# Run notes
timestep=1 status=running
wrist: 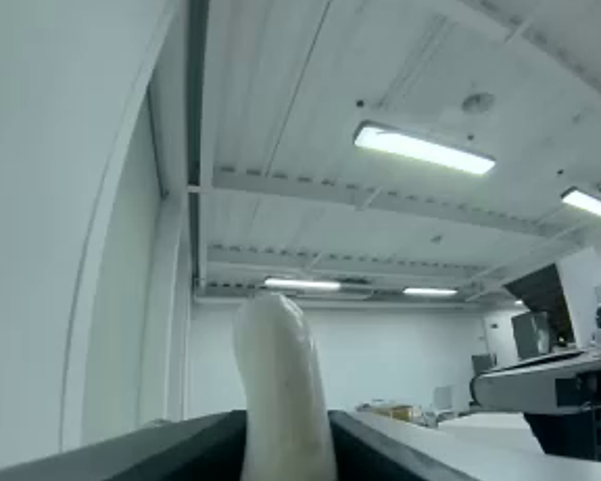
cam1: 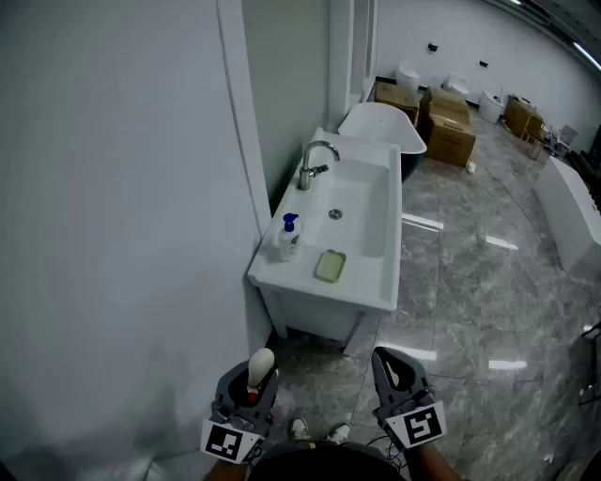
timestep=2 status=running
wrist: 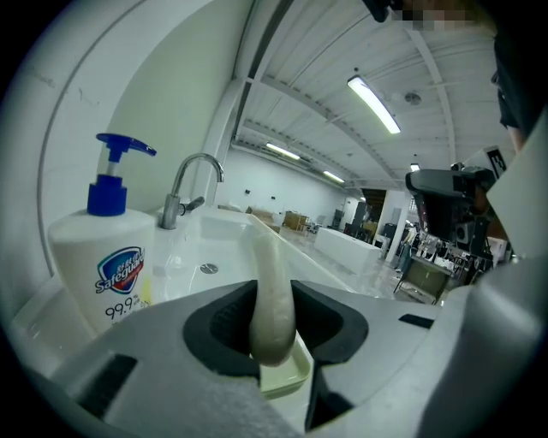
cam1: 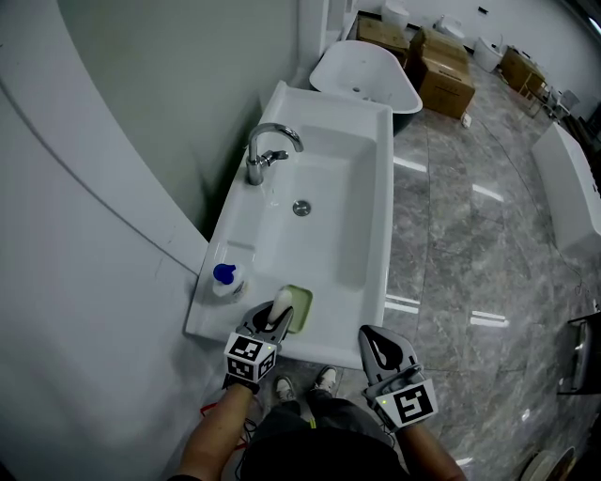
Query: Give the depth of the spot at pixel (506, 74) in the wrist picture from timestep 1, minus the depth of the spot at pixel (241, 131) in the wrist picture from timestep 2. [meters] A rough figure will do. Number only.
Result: -1.9
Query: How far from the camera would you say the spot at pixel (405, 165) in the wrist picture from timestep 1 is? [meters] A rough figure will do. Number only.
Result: 3.0
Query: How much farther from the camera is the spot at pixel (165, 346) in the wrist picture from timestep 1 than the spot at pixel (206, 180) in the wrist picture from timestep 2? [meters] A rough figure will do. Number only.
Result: 0.5
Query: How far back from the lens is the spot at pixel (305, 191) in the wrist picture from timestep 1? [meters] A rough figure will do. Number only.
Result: 3.1
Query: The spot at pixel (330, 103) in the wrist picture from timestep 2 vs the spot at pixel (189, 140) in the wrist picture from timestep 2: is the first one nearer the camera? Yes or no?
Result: no
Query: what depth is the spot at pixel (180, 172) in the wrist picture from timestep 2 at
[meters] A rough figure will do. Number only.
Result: 0.3
